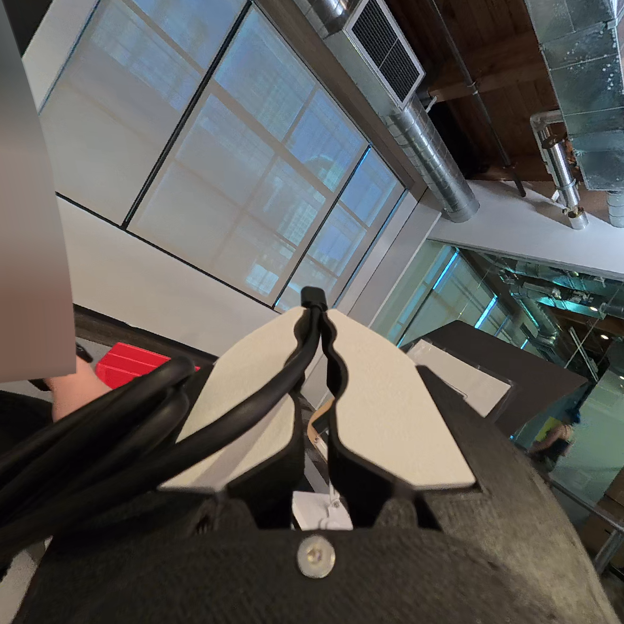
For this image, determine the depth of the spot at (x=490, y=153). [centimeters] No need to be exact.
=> 362cm
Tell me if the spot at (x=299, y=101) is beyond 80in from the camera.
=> yes
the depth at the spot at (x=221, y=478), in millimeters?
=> 64mm
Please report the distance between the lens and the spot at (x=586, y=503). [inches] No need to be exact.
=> 164in
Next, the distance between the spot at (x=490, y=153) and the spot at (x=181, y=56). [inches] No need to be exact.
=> 123in
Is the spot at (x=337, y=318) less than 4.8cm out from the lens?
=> no
